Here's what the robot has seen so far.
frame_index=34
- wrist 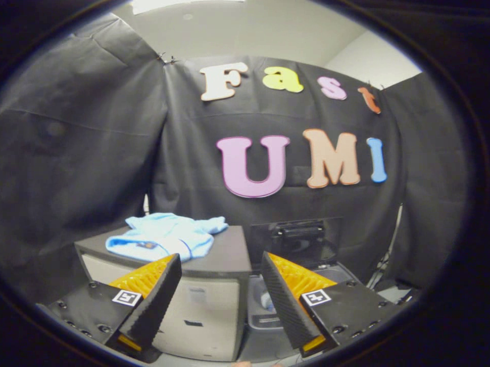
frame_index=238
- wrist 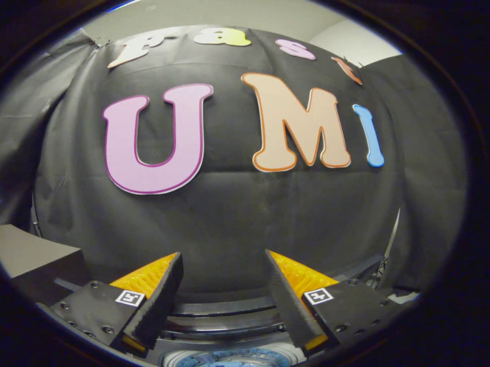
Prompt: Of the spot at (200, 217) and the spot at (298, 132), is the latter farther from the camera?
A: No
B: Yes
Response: B

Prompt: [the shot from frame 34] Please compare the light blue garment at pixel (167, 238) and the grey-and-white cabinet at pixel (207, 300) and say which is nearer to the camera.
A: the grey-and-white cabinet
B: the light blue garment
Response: A

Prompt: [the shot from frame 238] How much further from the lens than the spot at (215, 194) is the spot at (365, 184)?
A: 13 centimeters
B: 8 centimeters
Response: B

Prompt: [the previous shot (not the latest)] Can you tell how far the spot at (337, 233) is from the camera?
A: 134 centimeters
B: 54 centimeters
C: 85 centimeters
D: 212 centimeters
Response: B

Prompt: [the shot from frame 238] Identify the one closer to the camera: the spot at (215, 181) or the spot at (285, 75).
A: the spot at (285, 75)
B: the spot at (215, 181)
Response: B

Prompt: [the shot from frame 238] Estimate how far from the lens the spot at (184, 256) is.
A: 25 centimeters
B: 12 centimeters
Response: A

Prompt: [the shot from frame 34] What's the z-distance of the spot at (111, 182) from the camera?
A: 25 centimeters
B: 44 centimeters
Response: B

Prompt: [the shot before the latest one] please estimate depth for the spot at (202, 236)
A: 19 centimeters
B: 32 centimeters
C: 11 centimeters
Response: B

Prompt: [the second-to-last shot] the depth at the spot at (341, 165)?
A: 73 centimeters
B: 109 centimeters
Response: A

